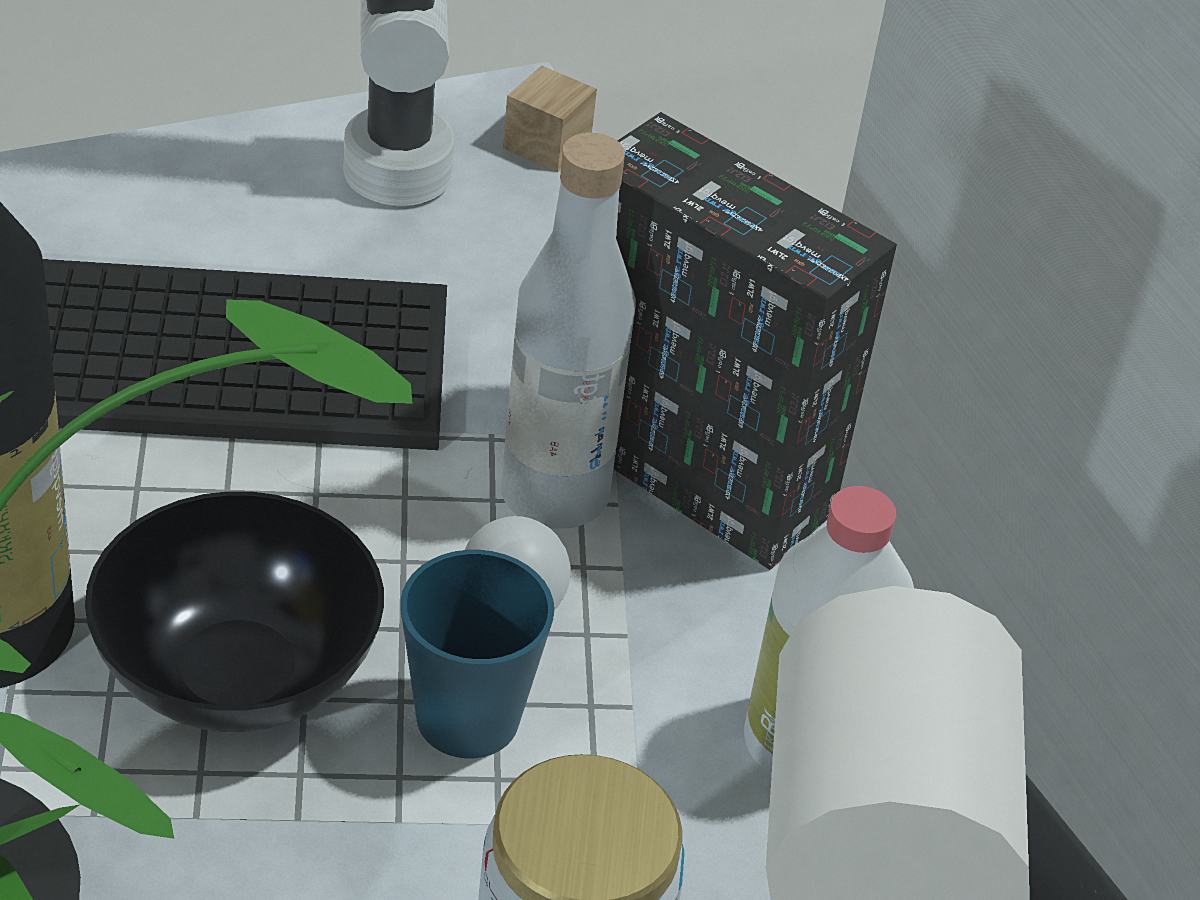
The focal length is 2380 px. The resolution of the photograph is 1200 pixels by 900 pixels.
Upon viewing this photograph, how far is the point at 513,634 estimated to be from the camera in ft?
3.84

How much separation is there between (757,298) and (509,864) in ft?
1.13

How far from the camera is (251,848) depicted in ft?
3.66

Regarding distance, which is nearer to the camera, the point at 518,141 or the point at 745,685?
the point at 745,685

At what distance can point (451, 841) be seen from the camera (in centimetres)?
113.0

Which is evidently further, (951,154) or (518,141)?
(951,154)

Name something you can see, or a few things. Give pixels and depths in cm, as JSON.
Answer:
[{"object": "block", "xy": [547, 116], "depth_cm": 148.8}, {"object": "box", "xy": [741, 338], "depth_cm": 119.8}]

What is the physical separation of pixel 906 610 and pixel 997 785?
0.07 m

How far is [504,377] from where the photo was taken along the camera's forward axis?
1.37 m

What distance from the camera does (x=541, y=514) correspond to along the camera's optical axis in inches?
50.32

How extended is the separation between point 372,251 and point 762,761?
0.44 m

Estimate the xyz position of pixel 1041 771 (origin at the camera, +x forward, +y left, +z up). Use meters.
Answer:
(1.724, -0.320, -0.233)

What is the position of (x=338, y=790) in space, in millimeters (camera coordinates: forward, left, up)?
(1145, 126, -164)

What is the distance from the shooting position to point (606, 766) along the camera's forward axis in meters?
1.00

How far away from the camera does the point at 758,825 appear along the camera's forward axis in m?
1.15

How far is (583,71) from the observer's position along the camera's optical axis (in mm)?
2697

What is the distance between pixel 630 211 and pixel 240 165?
0.38 m

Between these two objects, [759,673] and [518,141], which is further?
[518,141]
